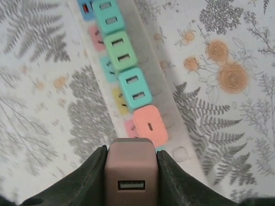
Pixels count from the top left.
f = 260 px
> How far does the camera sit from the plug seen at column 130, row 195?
12 cm
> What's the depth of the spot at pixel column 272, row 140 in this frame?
33 cm
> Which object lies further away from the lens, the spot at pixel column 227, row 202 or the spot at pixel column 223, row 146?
The spot at pixel column 223, row 146
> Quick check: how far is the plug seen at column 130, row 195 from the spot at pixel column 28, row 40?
31 cm
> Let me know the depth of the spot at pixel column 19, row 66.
35 cm
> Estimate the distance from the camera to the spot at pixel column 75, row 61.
35 cm
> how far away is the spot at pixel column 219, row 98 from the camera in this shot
34 cm
